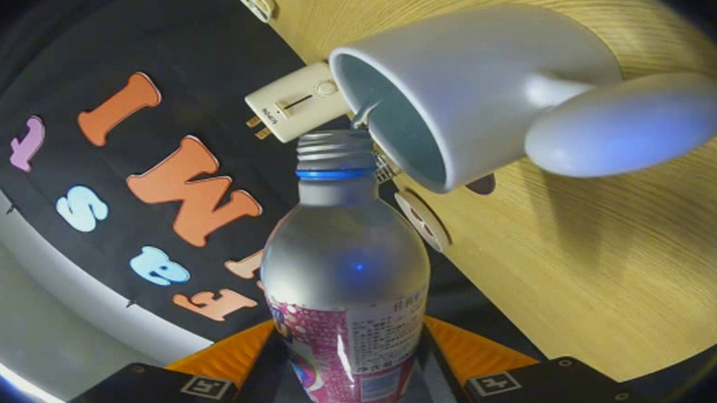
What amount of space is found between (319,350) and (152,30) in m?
0.917

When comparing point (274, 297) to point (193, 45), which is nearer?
point (274, 297)

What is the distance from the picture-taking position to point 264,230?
1.033 meters

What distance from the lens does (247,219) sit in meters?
0.982

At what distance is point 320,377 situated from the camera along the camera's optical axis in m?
0.108

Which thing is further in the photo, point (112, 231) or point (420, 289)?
point (112, 231)

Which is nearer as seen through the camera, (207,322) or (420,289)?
(420,289)

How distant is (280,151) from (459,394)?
89.1cm

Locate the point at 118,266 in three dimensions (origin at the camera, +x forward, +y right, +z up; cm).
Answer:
(87.5, -93.9, -27.9)

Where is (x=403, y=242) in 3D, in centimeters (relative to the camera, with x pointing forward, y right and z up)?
(10.4, 1.6, -1.6)

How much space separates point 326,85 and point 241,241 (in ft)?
2.572

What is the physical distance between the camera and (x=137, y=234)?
0.839 meters

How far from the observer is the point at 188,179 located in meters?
0.814

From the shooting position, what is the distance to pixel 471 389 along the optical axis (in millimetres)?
69

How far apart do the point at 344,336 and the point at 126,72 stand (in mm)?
908

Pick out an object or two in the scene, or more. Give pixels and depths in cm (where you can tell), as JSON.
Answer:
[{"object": "white cup", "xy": [471, 90]}, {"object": "cream plug adapter", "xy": [294, 103], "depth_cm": 46.1}, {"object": "wooden table", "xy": [570, 258]}, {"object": "thick handle", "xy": [626, 124]}, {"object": "clear bottle", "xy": [346, 277]}]

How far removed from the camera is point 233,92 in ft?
2.380

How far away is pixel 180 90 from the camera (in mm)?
663
